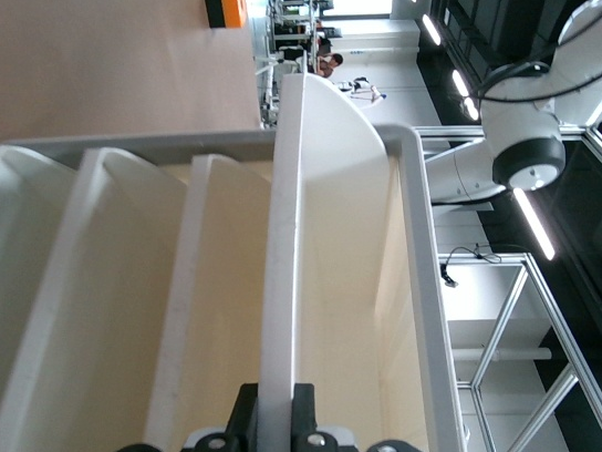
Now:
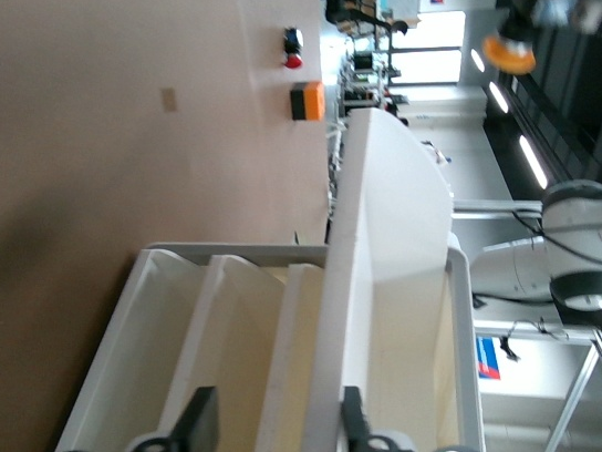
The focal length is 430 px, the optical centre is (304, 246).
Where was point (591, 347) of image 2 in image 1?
[521, 267]
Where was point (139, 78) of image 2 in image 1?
out of view
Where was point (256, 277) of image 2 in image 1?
[152, 179]
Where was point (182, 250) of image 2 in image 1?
[46, 149]
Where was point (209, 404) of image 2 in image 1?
on the gripper
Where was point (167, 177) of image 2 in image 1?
[25, 59]
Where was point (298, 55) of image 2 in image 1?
out of view
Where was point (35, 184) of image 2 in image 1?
out of view
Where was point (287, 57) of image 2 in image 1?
out of view
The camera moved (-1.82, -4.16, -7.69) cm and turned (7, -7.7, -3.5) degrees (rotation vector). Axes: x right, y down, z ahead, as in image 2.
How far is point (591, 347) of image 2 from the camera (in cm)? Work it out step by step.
In image 1: (521, 267)
Lens distortion: small
With the camera's turn undone = (521, 267) rotated by (-7, 7.7, 3.5) degrees = (600, 341)
Parallax in x = 600 - 591 = 9 px, too small to triangulate
Estimated depth ≈ 176.9 cm
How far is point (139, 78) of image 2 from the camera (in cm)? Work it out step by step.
In image 1: out of view, so can't triangulate
Estimated depth ≈ 39.5 cm
